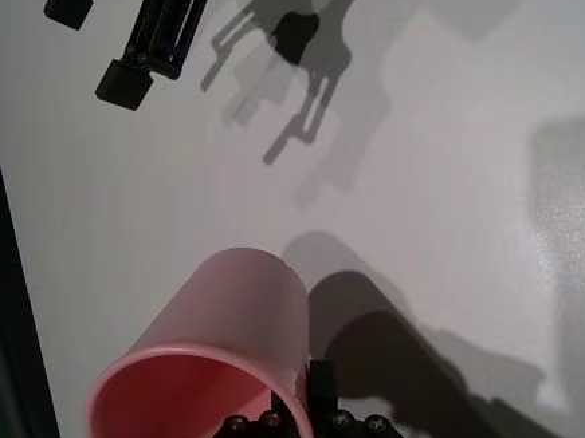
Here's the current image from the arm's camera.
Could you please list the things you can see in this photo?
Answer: I can see a pink cup, black gripper parts, a pale surface, a dark edge on the left and several shadows.
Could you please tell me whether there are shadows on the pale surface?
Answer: Yes, there are several.
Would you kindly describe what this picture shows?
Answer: A pink cup is at a robot gripper's black fingers above a pale surface, with another black mechanical part at the top and shadows cast across the scene.
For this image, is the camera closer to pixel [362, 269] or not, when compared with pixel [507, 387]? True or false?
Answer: False
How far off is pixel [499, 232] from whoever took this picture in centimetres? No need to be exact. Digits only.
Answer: 24
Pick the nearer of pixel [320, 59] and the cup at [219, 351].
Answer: cup at [219, 351]
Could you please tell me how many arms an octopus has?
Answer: An octopus has eight arms.
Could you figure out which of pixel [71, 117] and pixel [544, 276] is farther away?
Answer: pixel [71, 117]
